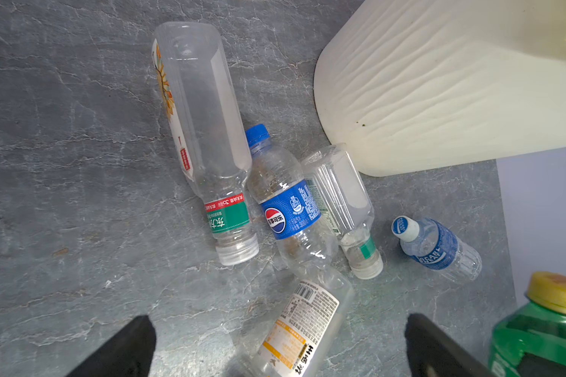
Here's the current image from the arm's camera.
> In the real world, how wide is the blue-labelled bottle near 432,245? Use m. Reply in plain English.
The physical width of the blue-labelled bottle near 432,245 comes out to 0.059 metres.
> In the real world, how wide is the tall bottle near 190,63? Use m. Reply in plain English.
The physical width of the tall bottle near 190,63 comes out to 0.061 metres.
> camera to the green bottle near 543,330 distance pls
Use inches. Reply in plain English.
Measured from the camera, the green bottle near 543,330 is 8.6 inches away.
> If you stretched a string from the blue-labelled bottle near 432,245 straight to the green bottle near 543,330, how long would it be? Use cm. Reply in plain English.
The distance separating the blue-labelled bottle near 432,245 and the green bottle near 543,330 is roughly 14.5 centimetres.
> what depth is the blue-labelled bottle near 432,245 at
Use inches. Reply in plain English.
The depth of the blue-labelled bottle near 432,245 is 14.0 inches.
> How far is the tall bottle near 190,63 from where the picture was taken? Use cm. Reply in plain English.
The camera sees the tall bottle near 190,63 at a depth of 22.0 centimetres.
